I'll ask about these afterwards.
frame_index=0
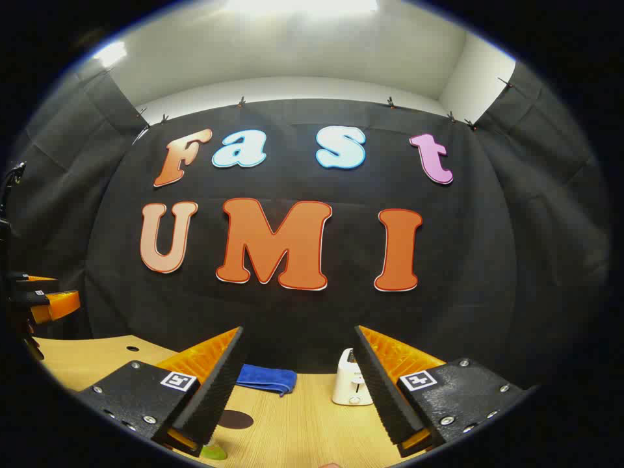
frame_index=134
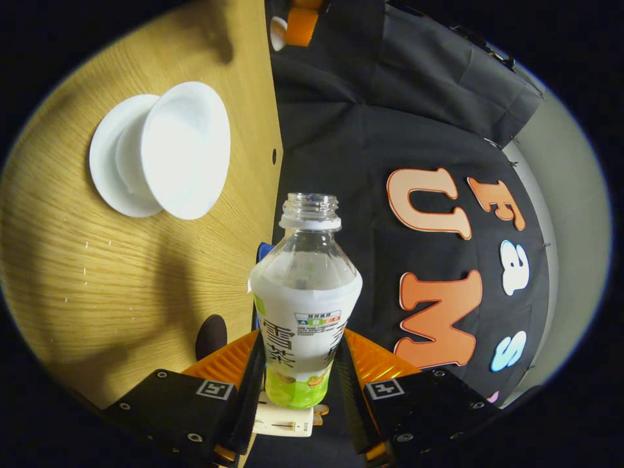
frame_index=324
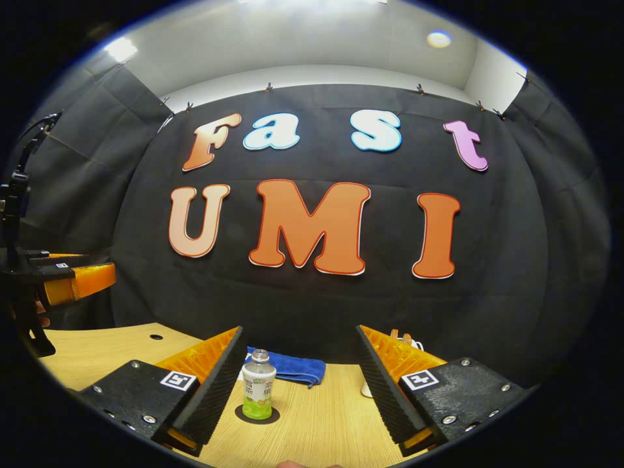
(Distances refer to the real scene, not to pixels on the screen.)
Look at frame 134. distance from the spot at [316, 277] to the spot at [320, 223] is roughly 2.6 cm
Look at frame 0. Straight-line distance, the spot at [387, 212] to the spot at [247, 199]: 45.2 cm.
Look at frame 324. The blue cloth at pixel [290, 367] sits 48.1 cm from the camera.
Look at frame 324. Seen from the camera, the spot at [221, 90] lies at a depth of 97.1 cm.
